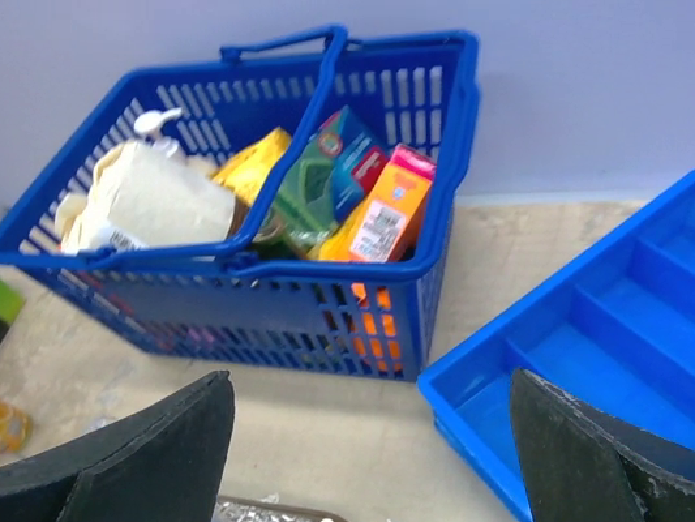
Input: Does the end effector need a leftward or rightward shift to align with the blue divided bin located at (690,306)?
[A] left
[B] right
Output: B
Input: Distance the end effector must still advance to come level with the blue divided bin located at (690,306)?
[A] 69.0 cm
[B] 22.2 cm
[C] 47.3 cm
[D] 32.4 cm
Output: B
